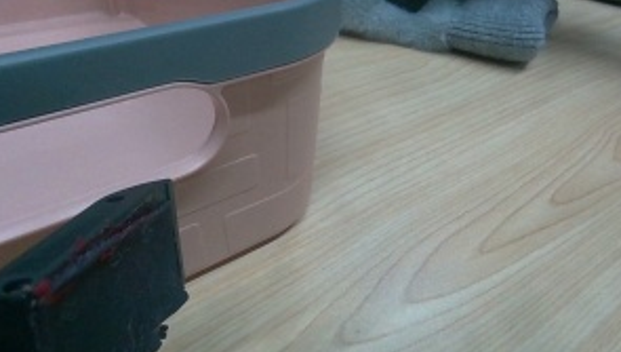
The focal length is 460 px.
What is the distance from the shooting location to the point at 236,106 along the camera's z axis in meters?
0.127

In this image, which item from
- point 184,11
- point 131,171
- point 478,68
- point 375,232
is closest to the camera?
point 375,232

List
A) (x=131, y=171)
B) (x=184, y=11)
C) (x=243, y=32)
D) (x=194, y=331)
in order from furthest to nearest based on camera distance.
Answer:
(x=184, y=11) > (x=131, y=171) > (x=194, y=331) > (x=243, y=32)

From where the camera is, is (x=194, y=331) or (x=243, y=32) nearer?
(x=243, y=32)

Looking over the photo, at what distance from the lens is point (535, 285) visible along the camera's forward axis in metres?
0.159

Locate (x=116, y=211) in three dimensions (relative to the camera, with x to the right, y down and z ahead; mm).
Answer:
(-30, 6, 74)

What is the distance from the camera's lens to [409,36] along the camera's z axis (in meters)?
0.316

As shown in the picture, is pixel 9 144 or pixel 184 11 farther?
pixel 184 11

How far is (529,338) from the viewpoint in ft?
0.469

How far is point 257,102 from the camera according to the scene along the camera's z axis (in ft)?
0.431

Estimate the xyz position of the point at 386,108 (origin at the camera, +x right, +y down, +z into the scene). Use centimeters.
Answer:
(4.3, -3.8, 25.4)

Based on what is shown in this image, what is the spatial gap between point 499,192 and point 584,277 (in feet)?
0.170

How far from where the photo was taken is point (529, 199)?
7.72 inches

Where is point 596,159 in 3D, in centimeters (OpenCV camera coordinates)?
(14.7, -0.9, 22.0)

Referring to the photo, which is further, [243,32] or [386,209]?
[386,209]

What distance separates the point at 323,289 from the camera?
6.29 inches

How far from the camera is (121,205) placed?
0.077 m

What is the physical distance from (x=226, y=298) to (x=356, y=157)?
0.094 m

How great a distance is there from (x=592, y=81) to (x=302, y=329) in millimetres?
262

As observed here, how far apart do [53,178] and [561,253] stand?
21.2 centimetres

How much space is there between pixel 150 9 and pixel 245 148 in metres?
0.216

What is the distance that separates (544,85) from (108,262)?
287 millimetres

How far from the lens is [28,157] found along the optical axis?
0.216m
